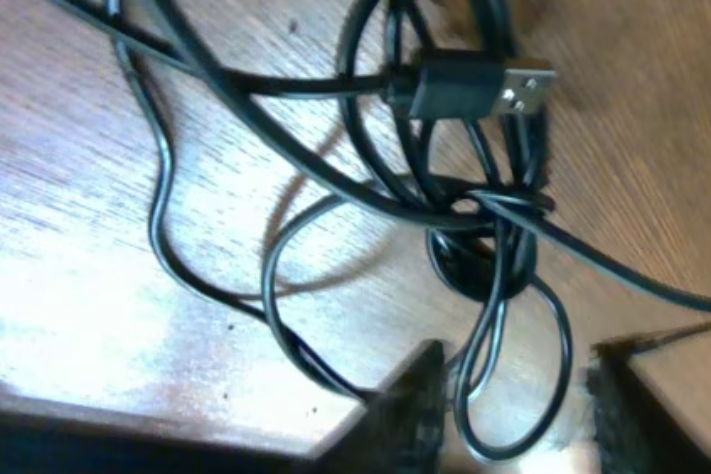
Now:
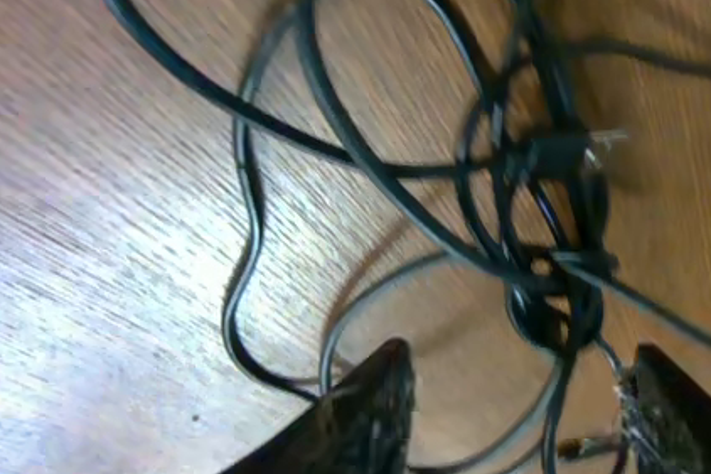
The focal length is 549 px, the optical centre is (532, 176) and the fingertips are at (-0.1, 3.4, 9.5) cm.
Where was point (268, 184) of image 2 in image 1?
[175, 104]
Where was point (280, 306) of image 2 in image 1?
[213, 225]
